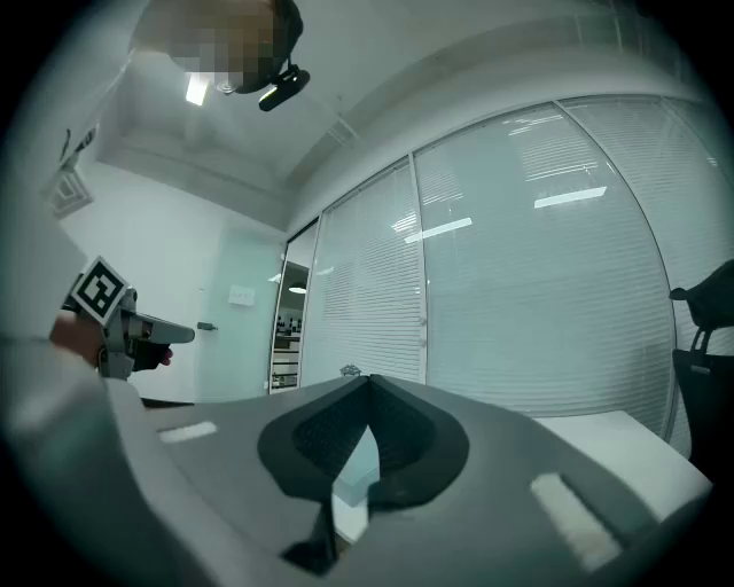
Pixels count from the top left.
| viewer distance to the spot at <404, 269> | 0.90 m |
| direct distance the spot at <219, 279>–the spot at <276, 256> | 0.76 m |
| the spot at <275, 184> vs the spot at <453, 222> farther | the spot at <275, 184> |
